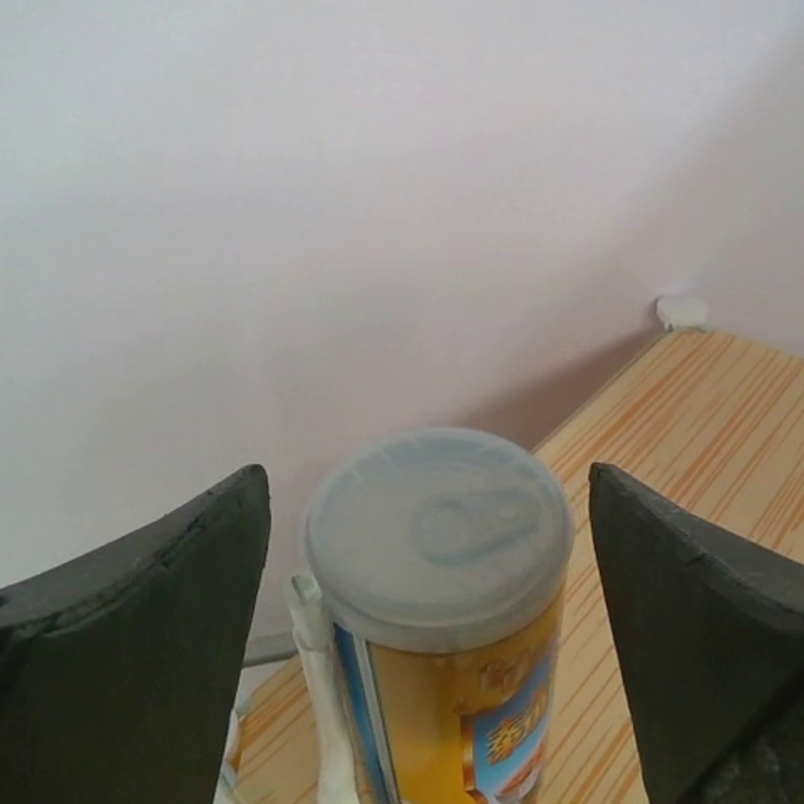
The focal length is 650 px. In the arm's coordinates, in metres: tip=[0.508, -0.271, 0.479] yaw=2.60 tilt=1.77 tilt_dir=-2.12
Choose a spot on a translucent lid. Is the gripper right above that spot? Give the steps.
Translucent lid: pixel (441, 531)
Going straight down, the gripper lands at: (430, 517)
Error right in the image ≈ 0.003 m
Error up in the image ≈ -0.004 m
Image right, in the arm's axes = (cos(yaw), sin(yaw)) = (cos(2.60), sin(2.60)) = (-0.857, 0.516)
Image up, in the arm's axes = (-sin(yaw), cos(yaw)) = (-0.516, -0.857)
Move = error right × image right + error up × image up = 0.003 × (-0.857, 0.516) + (-0.004) × (-0.516, -0.857) = (-0.001, 0.005) m
Goal = tip + move = (0.508, -0.271) + (-0.001, 0.005) = (0.507, -0.266) m
Length of the move = √((-0.001)² + 0.005²) = 0.005 m
Lined up (within 0.02 m)? 0.005 < 0.02, so yes
